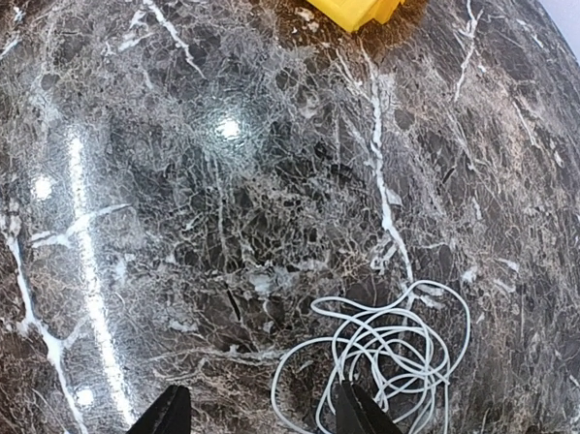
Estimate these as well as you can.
Input: Approach-axis distance from fingertips to the yellow bin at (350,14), please. (in inches)
Output: 6.2
Input: Please tell me how far I should go up or down in the gripper frame to center on the yellow bin. (in inches)
Output: up 5.4
Input: What lateral offset do the fingertips have to make up to be aligned with the yellow bin (inches)?
Output: right 2.2
